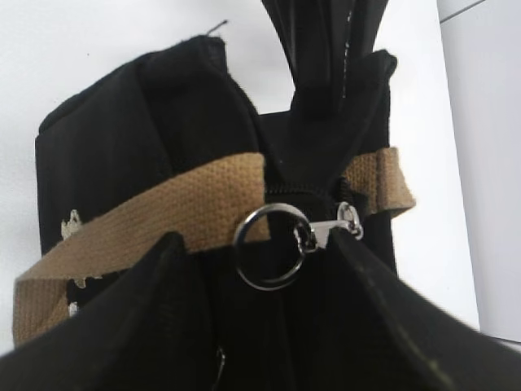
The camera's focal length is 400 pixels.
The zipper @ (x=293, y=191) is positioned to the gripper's right.
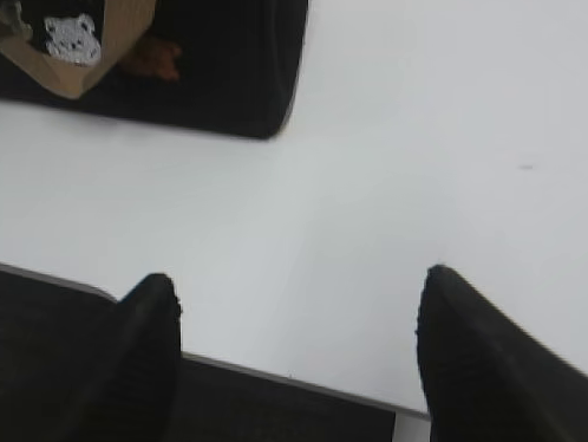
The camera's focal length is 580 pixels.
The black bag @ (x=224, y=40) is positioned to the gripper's left.
